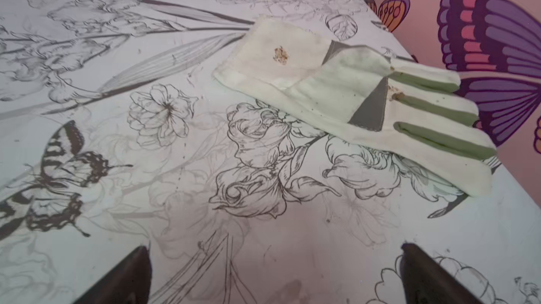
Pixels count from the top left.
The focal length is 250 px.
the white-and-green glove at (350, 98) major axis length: 0.257 metres.
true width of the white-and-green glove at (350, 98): 0.074 metres.
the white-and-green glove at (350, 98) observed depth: 0.216 metres.
